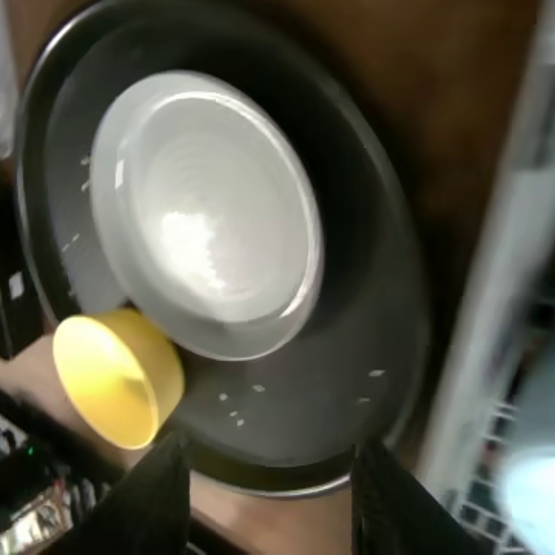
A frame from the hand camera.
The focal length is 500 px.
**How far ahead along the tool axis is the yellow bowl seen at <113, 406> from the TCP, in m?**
Something like 0.283 metres.

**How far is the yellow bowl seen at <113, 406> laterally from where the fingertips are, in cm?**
Approximately 13.3 centimetres left.

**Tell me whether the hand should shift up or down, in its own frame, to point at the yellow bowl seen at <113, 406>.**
It's down in the gripper's frame.

